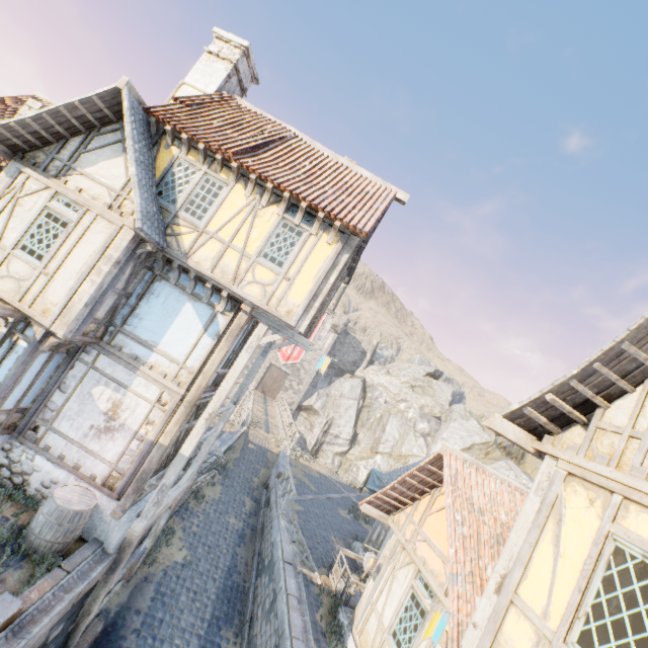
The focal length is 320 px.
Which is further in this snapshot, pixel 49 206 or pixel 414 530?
pixel 414 530

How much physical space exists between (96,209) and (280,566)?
40.0ft

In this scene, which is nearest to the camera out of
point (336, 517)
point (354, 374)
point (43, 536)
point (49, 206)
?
point (43, 536)

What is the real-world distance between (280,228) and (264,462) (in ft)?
57.3

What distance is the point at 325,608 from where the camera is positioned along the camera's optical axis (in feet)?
33.8

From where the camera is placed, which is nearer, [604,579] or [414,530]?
[604,579]

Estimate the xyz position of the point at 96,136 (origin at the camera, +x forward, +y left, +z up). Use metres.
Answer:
(8.66, 6.08, 5.02)

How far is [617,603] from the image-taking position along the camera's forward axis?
3.48m

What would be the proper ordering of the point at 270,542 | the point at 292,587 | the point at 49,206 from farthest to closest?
the point at 270,542 > the point at 292,587 > the point at 49,206

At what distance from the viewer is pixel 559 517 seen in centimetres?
439

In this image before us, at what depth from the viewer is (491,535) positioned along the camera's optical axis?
24.3 feet

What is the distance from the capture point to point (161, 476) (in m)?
10.1

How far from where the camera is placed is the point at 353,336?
159ft

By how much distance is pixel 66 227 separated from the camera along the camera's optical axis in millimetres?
8008

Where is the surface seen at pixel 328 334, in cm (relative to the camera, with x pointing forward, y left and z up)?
(4456, -63, -146)

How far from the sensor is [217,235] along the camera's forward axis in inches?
337

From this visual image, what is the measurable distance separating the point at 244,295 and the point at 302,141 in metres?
6.34

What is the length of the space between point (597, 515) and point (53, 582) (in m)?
9.42

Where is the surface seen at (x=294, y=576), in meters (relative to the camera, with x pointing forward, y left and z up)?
(10.66, 0.98, -8.31)

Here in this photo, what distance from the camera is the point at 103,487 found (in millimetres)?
8172

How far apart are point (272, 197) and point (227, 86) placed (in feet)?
19.4

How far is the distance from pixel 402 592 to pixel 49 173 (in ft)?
47.4

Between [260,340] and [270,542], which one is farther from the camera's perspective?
[270,542]
